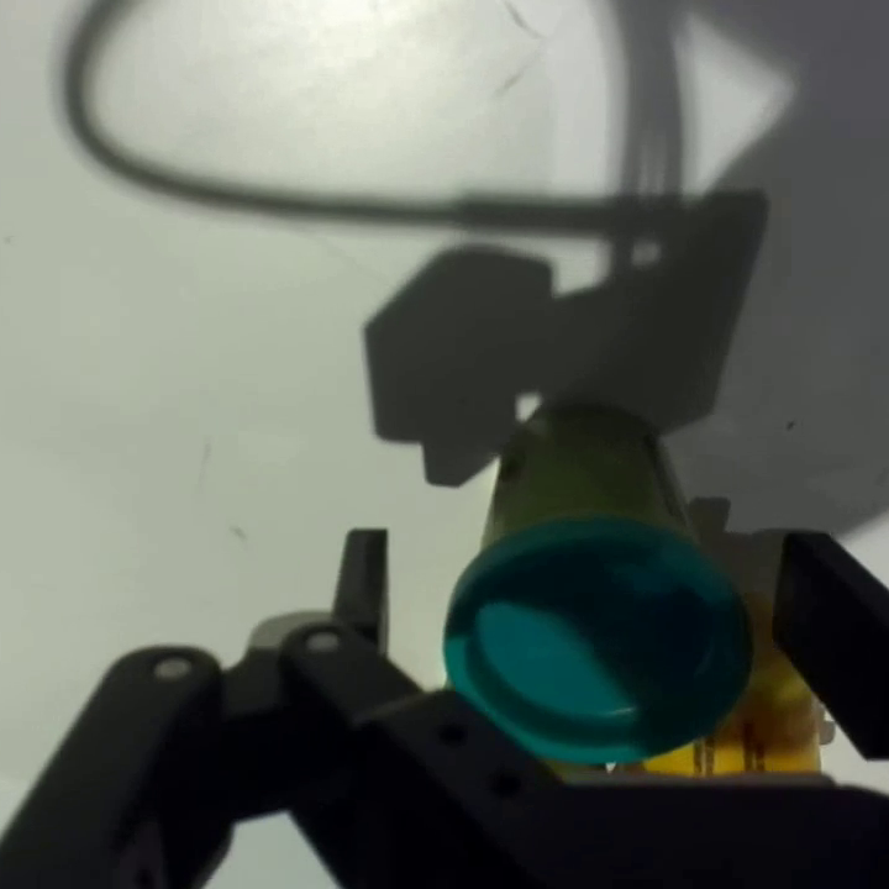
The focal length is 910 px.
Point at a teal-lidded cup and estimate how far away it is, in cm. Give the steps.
Location: (594, 627)
Edges: (446, 663), (692, 536)
Apparent size = √((692 − 446)² + (663 − 536)²) = 277 px
Real size ≈ 4.7 cm
Distance from the camera = focal length × real size ÷ apparent size = 910 × 4.7 ÷ 277 = 15.4 cm
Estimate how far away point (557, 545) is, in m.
0.145
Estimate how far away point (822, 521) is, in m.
0.199
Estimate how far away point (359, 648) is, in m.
0.118
